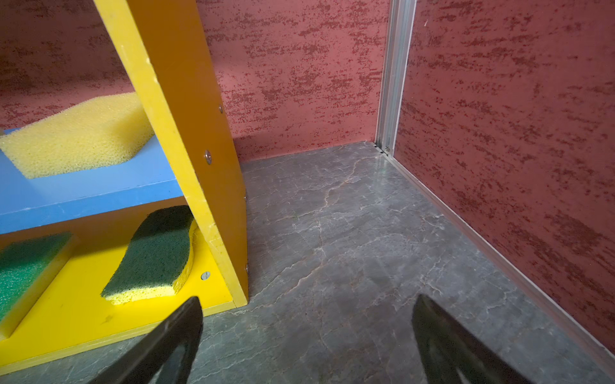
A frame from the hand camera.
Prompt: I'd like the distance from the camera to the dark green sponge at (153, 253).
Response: About 9.1in from the camera.

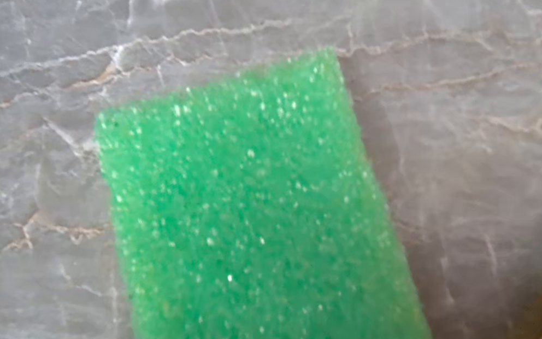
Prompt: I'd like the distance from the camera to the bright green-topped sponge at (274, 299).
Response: About 3.3in from the camera.

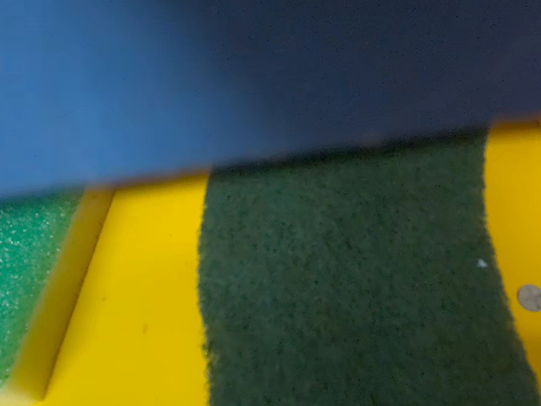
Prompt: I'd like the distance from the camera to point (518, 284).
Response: About 5.0in from the camera.

